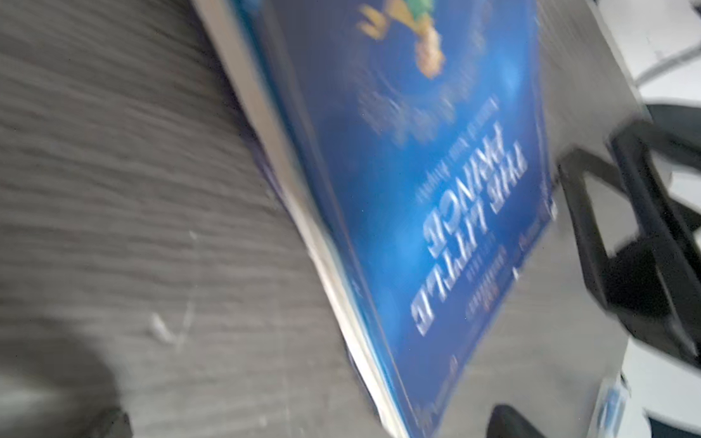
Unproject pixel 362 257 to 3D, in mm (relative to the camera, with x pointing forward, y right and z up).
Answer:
(121, 3, -10)

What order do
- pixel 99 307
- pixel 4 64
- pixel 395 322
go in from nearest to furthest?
pixel 4 64 → pixel 99 307 → pixel 395 322

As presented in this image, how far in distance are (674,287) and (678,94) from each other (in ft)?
1.102

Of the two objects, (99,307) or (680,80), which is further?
(680,80)

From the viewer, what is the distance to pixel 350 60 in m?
0.104

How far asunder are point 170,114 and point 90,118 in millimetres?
17

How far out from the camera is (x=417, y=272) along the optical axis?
149 mm

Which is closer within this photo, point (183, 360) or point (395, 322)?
point (183, 360)

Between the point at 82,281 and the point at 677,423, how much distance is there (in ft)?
2.165

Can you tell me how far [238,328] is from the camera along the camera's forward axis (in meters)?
0.118

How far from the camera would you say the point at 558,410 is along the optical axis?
1.229ft

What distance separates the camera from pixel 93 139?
80 mm

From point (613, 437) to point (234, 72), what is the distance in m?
0.522

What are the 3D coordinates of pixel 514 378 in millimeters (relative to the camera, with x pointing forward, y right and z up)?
(284, 98, -91)

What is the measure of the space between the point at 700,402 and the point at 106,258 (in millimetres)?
654

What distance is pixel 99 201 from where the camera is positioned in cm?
8.4

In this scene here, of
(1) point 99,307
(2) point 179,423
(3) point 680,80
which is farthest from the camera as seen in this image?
(3) point 680,80

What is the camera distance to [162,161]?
9.2cm

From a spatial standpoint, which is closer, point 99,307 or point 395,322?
point 99,307

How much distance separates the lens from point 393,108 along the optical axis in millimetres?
122

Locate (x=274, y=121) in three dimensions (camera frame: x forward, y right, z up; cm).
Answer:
(9.0, -1.7, 2.0)

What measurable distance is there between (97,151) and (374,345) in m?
0.093

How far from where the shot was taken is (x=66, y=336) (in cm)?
8.5
